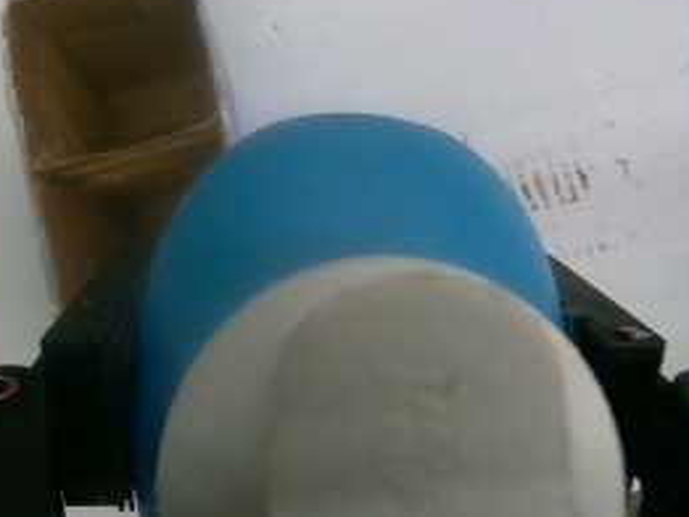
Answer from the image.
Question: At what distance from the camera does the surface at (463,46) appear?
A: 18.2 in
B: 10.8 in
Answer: A

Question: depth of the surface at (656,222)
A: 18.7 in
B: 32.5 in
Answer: A

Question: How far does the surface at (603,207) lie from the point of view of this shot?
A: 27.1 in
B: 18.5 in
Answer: B

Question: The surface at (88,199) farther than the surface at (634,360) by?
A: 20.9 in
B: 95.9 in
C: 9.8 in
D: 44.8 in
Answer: C

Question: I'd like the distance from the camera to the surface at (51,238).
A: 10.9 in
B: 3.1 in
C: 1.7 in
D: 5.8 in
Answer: A

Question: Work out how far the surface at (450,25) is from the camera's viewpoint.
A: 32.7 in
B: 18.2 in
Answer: B

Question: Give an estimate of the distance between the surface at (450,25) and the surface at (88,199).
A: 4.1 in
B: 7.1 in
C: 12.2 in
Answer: C

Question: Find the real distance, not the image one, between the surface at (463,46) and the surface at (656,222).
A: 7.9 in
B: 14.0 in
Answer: A

